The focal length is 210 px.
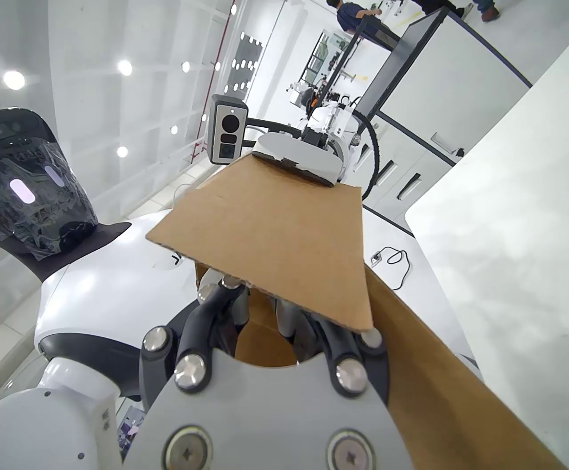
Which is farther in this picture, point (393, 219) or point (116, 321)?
point (393, 219)

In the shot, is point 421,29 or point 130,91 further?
point 130,91

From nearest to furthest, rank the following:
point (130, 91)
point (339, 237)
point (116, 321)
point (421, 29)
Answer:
point (339, 237) → point (116, 321) → point (421, 29) → point (130, 91)

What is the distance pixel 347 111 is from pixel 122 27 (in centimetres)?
501.1

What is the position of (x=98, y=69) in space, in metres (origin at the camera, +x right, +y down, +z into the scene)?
(-2.834, -2.493, 3.211)

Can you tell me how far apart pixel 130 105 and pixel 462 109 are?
16.894ft

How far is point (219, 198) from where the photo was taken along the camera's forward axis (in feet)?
0.316

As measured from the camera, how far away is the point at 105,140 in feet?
12.634

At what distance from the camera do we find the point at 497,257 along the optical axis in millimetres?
382

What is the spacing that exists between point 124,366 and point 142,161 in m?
5.781

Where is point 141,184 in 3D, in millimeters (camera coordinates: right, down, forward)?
(-3298, -997, 5171)

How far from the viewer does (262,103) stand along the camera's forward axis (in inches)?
250.78

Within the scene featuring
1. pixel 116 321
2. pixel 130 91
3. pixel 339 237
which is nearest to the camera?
pixel 339 237

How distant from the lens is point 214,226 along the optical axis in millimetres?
83

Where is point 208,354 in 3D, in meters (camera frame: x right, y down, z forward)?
(-0.020, 0.037, 0.061)

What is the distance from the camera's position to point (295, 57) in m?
5.712

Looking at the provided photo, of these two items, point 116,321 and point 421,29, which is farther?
point 421,29

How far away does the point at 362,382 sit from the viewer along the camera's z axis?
0.176 feet

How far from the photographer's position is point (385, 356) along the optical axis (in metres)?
0.066

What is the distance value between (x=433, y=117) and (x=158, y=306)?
1.081m

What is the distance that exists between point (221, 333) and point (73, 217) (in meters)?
0.400

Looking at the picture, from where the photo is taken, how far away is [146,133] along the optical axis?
4670mm

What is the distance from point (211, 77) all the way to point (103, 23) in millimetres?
3366
